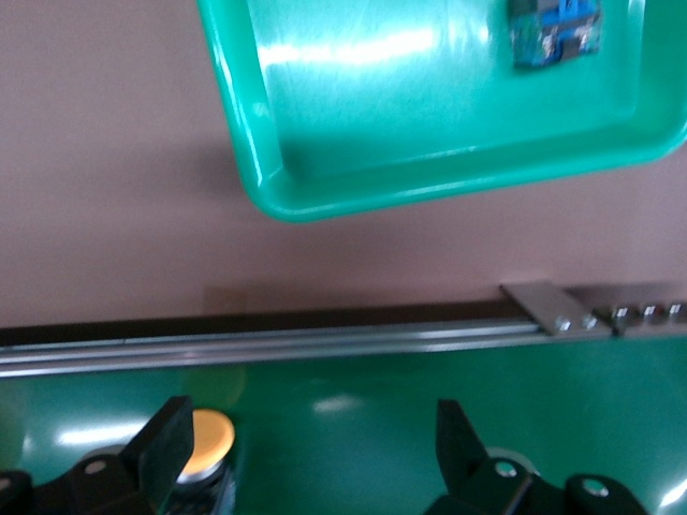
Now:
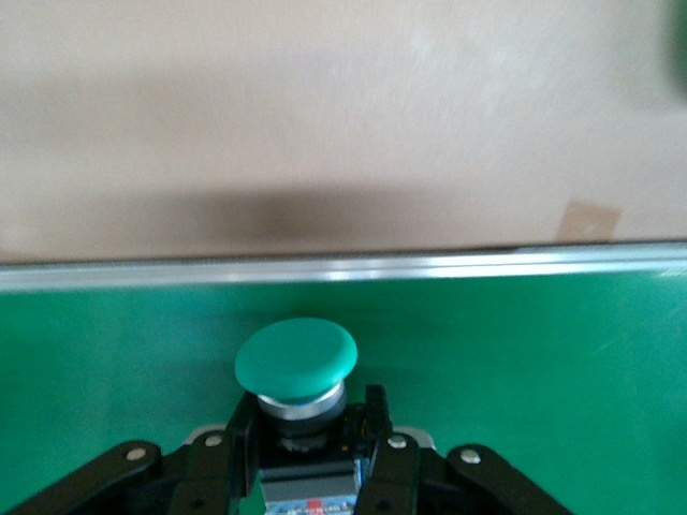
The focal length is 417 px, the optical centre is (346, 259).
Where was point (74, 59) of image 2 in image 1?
out of view
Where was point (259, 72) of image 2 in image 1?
out of view
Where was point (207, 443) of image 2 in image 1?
on the gripper
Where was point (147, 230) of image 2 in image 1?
out of view
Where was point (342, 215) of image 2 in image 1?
[32, 301]
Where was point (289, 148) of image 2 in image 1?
out of view
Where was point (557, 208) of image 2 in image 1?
[197, 292]
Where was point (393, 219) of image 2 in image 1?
[73, 303]
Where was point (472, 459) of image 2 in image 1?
on the gripper
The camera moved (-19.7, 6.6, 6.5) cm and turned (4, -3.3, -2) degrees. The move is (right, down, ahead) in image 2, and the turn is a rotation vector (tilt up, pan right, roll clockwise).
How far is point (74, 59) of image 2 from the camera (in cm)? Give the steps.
Match in image 1: out of view, so can't triangulate
Depth by eye ≈ 20.9 cm
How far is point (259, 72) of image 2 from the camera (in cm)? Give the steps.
Match in image 1: out of view, so can't triangulate
Depth by eye ≈ 20.7 cm
